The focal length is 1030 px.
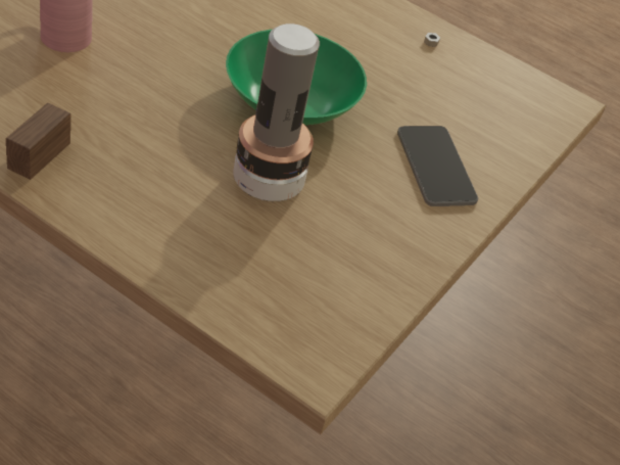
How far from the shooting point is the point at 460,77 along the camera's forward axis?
1424 millimetres

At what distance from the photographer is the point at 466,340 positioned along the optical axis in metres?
1.924

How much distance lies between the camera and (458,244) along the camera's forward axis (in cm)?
119.1

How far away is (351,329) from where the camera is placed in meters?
1.074

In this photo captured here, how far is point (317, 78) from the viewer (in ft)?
4.439

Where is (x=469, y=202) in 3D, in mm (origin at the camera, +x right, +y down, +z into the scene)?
(191, -35, 1236)

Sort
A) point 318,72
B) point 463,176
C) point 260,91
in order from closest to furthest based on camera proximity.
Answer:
1. point 260,91
2. point 463,176
3. point 318,72

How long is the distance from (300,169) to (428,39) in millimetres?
399

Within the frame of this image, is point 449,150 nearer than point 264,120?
No

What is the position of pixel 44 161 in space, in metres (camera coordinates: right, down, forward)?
(-0.299, -0.079, 1.157)

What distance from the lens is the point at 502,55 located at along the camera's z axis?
1478 millimetres

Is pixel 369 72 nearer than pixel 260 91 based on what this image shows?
No

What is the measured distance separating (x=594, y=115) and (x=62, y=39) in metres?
0.717

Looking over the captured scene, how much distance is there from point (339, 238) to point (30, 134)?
0.362 m

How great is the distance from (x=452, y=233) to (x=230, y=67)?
34.7 centimetres

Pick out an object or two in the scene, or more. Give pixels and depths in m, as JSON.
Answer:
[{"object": "can", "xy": [285, 85], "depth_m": 1.080}, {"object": "phone", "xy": [437, 166], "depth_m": 1.270}, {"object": "block", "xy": [38, 141], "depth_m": 1.124}]

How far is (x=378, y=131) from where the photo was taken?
1311 mm

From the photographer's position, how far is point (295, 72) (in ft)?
3.506
